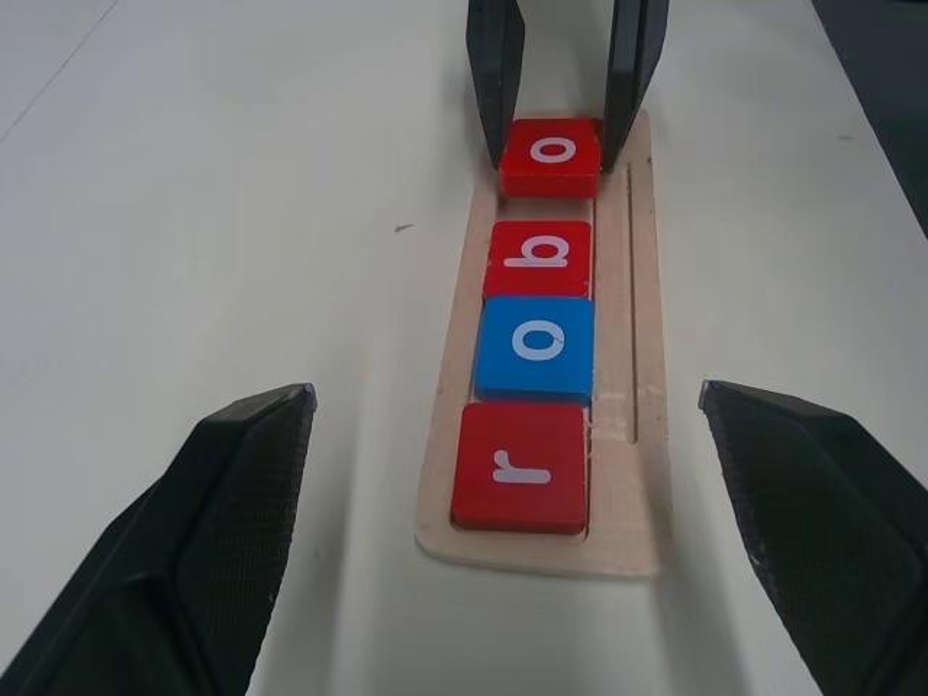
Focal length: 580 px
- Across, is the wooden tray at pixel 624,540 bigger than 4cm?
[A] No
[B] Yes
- B
